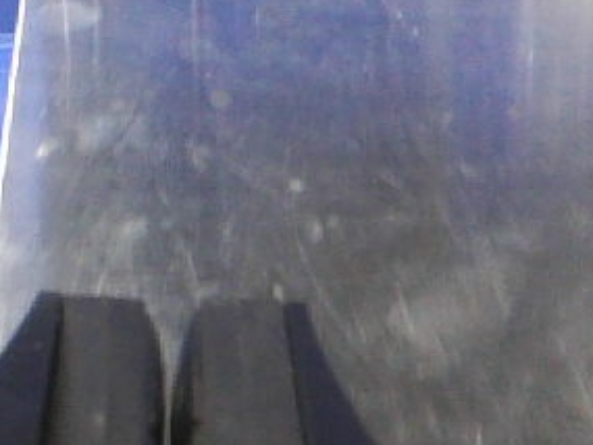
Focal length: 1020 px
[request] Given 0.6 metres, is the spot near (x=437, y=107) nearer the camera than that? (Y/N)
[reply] Y.
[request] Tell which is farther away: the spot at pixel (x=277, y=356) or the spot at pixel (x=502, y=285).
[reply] the spot at pixel (x=502, y=285)
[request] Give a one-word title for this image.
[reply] Scratches
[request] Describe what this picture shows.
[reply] Two dark gripper fingers reach in from the bottom over a scuffed, shiny grey surface with a bluish tint toward the top.
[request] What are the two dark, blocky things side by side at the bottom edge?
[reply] Gripper fingers
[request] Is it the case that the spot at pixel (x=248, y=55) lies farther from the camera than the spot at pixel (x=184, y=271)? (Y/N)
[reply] Y.
